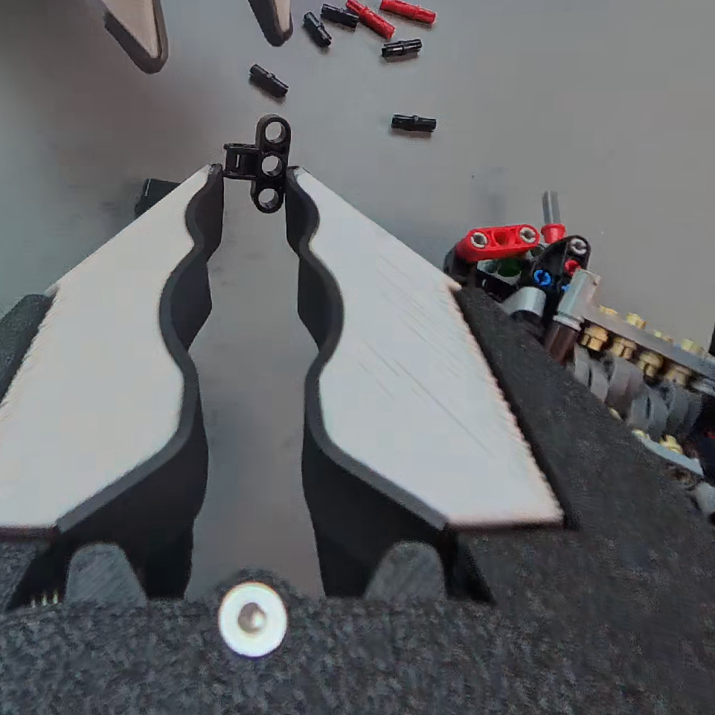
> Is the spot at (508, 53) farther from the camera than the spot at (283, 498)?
yep
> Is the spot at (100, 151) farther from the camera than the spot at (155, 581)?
yep
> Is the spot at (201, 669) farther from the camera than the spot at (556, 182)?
nope
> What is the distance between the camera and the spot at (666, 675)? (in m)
roughly 0.064 metres
